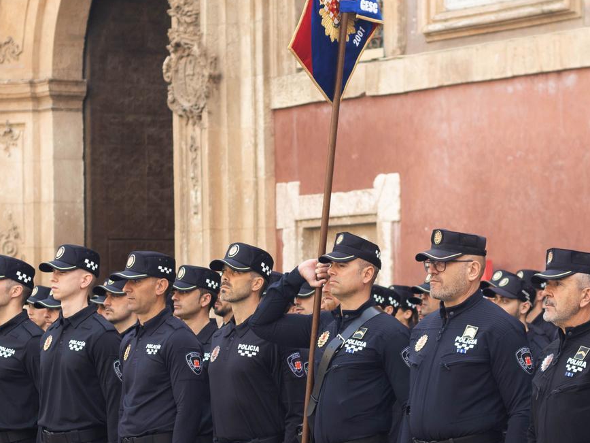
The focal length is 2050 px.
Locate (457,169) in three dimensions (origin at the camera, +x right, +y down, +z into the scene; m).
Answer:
(1.24, -0.40, 15.68)

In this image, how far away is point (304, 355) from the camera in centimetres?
984

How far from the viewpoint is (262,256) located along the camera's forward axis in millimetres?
10068

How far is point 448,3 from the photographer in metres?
15.9

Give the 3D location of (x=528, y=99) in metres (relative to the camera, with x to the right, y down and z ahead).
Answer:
(1.71, -0.90, 15.03)

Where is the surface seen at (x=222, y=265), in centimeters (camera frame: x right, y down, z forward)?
(-36, 22, 1009)

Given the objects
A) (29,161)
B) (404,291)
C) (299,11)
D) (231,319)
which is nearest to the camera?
(231,319)

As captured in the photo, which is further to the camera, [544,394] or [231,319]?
[231,319]

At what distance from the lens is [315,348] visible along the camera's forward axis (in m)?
9.61

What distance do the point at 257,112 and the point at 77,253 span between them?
7.11m

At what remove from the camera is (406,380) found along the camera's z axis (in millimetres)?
9030

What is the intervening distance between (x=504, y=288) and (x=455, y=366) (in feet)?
11.5

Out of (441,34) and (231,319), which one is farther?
(441,34)

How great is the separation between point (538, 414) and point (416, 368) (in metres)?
0.72

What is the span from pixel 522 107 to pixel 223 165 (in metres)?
3.50

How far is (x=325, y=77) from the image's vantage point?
11.6 metres

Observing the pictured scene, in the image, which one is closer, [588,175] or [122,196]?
[588,175]

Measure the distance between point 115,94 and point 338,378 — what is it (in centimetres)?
1321

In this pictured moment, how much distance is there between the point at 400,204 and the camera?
53.2 feet

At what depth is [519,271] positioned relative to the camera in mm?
14372

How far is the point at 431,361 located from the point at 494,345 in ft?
0.93

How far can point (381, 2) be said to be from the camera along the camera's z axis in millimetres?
16601

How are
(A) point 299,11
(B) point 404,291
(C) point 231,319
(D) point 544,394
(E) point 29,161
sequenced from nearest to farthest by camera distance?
(D) point 544,394 → (C) point 231,319 → (B) point 404,291 → (A) point 299,11 → (E) point 29,161
